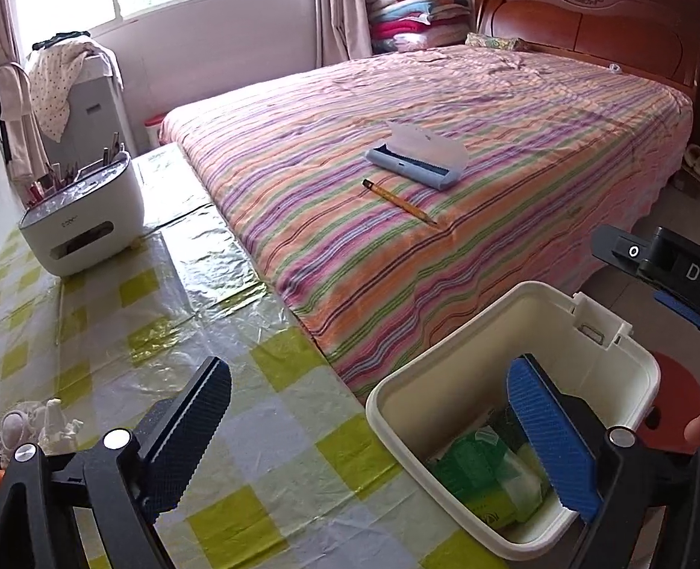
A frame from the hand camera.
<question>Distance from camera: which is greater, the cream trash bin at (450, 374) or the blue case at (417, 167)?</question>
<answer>The blue case.</answer>
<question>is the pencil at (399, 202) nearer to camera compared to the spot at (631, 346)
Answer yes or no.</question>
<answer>No.</answer>
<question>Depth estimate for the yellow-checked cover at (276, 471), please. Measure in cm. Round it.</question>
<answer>Around 24 centimetres.</answer>
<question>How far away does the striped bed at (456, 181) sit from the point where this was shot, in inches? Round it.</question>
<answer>Around 19 inches.</answer>
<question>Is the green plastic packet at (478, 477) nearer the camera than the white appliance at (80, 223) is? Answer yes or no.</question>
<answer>Yes.</answer>
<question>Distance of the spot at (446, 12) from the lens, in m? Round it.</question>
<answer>Around 1.99 metres.</answer>
